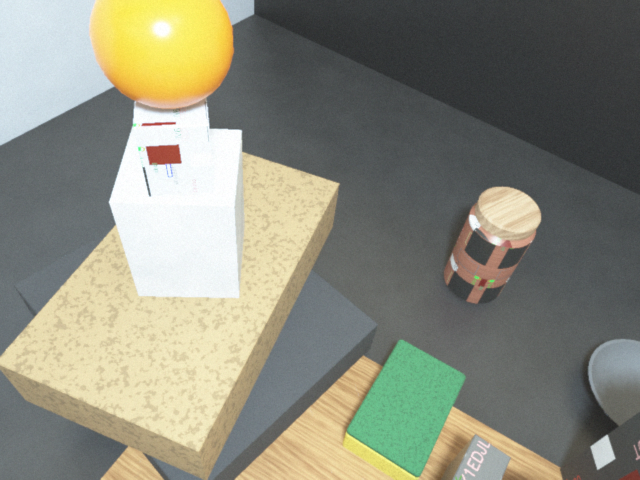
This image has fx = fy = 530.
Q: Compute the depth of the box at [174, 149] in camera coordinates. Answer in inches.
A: 11.4
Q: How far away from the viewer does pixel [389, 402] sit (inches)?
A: 16.7
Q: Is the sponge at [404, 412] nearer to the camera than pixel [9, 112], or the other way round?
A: sponge at [404, 412]
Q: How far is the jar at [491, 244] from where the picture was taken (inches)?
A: 18.5
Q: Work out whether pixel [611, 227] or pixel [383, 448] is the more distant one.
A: pixel [611, 227]
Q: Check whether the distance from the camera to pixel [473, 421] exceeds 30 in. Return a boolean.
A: False
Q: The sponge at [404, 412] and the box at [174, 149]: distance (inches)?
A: 10.7
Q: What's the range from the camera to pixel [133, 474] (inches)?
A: 16.0
